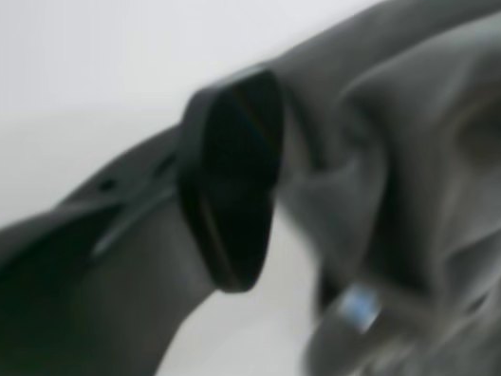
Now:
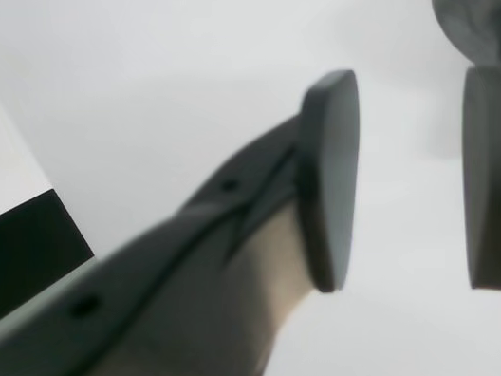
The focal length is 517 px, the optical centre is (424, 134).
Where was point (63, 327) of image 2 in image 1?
on the gripper
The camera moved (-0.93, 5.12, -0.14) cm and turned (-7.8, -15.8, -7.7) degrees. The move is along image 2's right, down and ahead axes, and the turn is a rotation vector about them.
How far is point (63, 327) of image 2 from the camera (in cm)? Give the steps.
Same point in image 1: it moves with the camera, so can't triangulate
Depth by eye ≈ 5.7 cm
